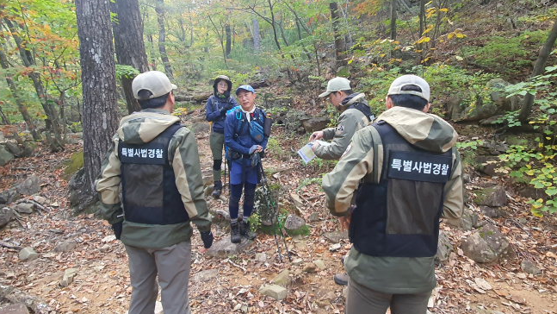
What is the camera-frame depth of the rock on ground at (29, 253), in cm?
420.3
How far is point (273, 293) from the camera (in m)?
3.36
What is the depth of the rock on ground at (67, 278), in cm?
376.2
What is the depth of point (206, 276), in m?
3.72
